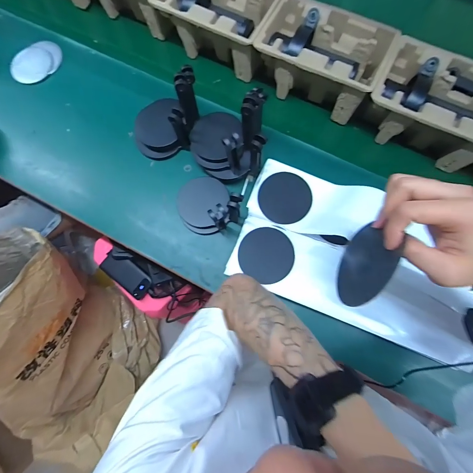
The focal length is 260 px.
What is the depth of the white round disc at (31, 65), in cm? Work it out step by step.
Endpoints: (9, 65), (52, 65)
Physical span ≈ 9.8 cm
Span in the image = 52 − 9 = 43 px
Distance = focal length × physical span ÷ span in the image = 260 × 9.8 ÷ 43 = 59.3 cm
